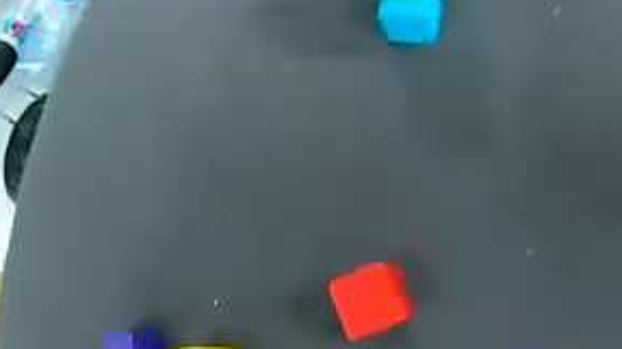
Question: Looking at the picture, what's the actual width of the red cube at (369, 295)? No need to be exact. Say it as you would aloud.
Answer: Thirty-four millimetres.

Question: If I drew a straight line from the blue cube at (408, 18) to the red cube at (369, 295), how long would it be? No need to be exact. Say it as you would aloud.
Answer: One hundred fifty-six millimetres.

